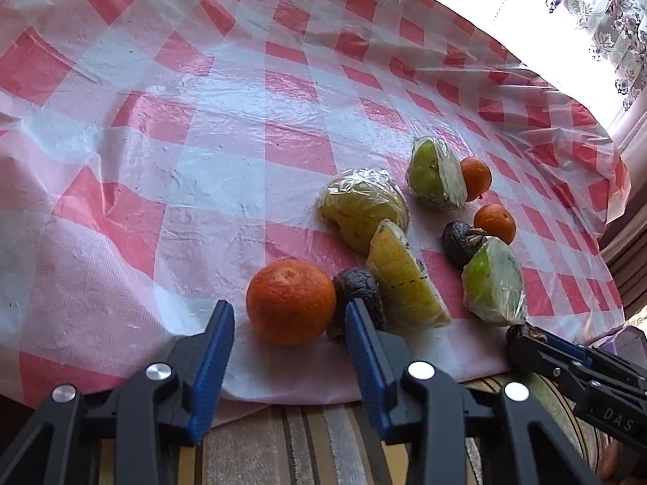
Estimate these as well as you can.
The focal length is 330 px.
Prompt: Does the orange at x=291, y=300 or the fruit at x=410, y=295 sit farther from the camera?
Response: the fruit

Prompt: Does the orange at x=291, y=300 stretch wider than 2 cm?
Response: yes

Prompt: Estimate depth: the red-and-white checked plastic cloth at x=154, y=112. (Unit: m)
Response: approx. 0.222 m

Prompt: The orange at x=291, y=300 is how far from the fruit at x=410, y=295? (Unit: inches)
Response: approx. 2.4 in

